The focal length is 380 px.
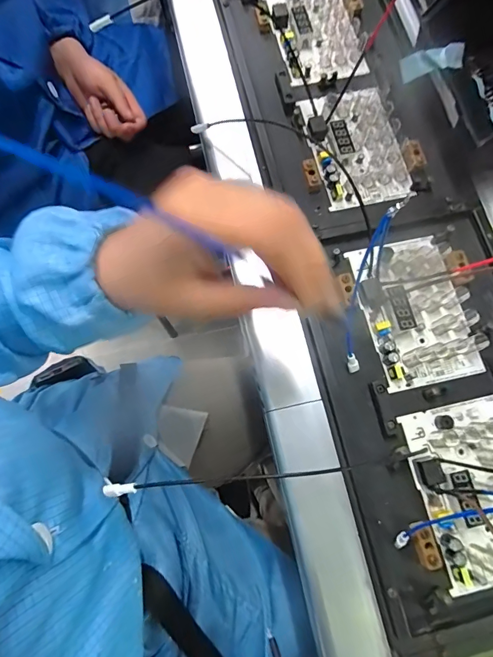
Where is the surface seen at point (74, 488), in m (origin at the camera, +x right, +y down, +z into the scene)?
(-0.117, 0.109, 0.261)

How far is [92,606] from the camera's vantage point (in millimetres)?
232

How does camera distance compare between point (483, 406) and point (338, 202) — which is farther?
point (338, 202)

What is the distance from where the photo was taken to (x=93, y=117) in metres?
0.568

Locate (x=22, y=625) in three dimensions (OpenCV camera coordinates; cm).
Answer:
(-11.1, 14.8, 19.1)

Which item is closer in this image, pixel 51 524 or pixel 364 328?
pixel 51 524

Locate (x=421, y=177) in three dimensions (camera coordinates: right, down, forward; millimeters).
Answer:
(174, -151, 382)

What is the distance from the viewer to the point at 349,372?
0.334 m

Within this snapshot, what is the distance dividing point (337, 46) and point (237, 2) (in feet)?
0.431

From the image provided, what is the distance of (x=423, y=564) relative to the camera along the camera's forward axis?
294 millimetres

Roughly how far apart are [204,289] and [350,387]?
19.9 cm

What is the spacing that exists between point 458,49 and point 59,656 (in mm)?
562

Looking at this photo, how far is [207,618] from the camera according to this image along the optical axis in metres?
0.433

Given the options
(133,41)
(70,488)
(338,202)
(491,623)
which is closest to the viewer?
(70,488)

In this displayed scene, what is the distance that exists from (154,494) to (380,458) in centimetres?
24.9

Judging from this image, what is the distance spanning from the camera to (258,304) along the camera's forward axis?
0.604 feet

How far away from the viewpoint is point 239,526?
0.486 meters

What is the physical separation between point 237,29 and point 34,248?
396 millimetres

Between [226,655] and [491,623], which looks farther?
[226,655]

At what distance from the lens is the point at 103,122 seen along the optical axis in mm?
573

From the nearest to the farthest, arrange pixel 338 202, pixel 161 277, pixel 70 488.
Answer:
1. pixel 161 277
2. pixel 70 488
3. pixel 338 202

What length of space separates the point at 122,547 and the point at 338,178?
37.3 centimetres

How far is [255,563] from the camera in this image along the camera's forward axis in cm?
47.9
